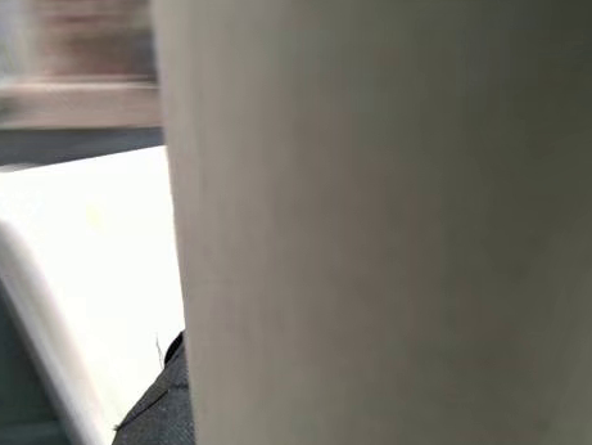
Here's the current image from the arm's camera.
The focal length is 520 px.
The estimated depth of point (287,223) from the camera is 0.07 m.
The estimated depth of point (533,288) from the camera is 0.06 m.
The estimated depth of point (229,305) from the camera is 0.07 m.
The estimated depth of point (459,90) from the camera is 0.06 m.
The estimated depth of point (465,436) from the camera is 0.07 m.
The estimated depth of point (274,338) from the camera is 0.07 m.
